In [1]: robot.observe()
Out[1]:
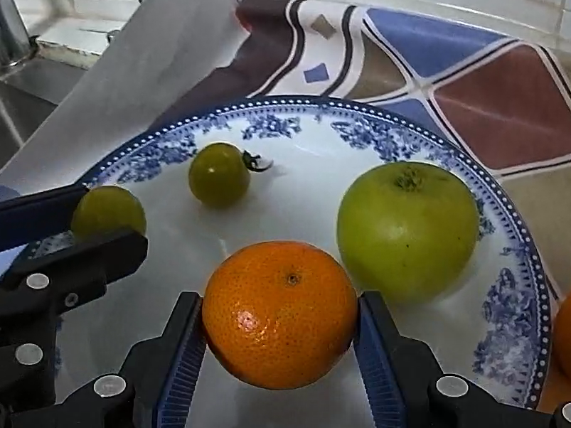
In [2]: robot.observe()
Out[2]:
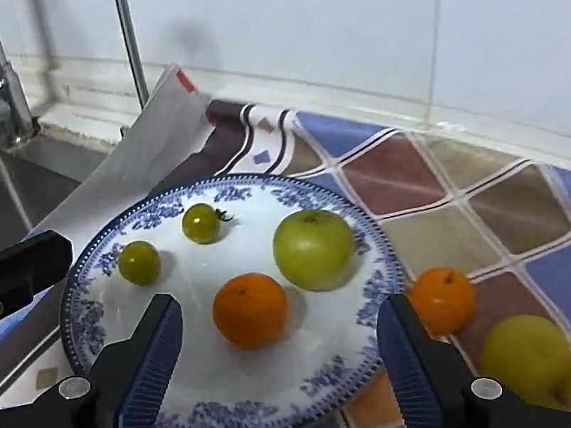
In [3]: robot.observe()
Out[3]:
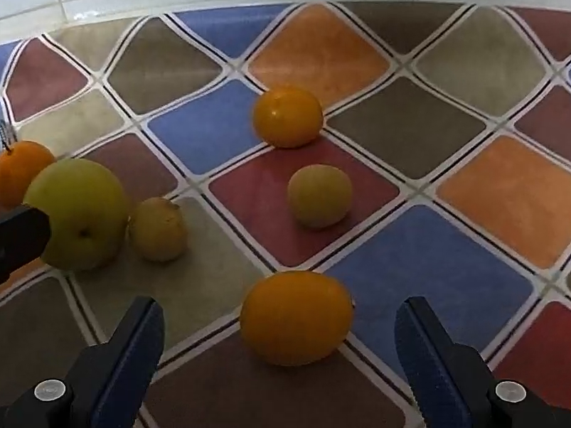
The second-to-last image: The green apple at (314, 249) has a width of 5.0 cm.
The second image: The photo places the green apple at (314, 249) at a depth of 25.1 cm.
